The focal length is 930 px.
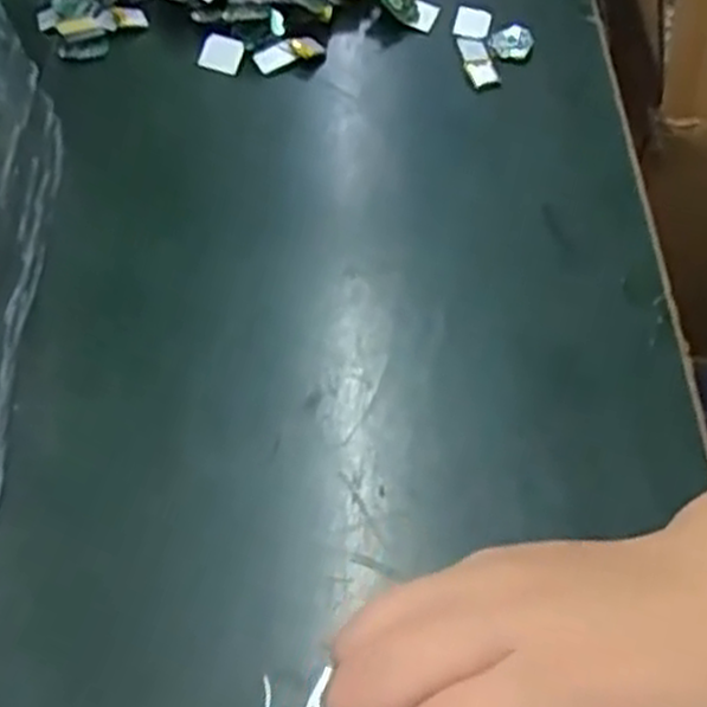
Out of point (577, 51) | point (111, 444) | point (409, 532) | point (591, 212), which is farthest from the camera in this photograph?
point (577, 51)

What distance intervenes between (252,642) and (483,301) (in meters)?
0.184

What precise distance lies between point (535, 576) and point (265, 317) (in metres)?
0.232

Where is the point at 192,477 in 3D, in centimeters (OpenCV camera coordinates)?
(-6.5, 5.0, 37.2)

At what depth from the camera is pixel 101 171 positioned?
466 mm

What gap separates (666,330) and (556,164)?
4.30 inches

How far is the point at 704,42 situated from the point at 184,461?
368 millimetres

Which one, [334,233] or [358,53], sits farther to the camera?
[358,53]

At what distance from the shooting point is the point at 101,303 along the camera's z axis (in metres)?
0.429

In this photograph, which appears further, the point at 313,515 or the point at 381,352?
the point at 381,352

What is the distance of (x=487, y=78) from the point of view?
1.630ft

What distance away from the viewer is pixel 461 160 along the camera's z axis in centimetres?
46.4

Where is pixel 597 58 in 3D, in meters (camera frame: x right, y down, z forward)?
(0.133, -0.160, 0.518)

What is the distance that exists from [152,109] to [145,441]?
0.194 metres

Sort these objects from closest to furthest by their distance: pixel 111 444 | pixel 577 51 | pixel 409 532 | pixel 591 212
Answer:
pixel 409 532 < pixel 111 444 < pixel 591 212 < pixel 577 51

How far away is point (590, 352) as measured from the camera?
39.8 cm

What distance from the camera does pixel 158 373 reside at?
1.344ft

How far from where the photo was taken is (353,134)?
477 mm

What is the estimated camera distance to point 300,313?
1.376ft

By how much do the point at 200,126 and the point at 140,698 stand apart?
291 millimetres

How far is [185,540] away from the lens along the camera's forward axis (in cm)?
35.3

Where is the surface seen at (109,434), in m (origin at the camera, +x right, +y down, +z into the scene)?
(-0.102, 0.034, 0.389)

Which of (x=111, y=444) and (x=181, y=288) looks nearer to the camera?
(x=111, y=444)
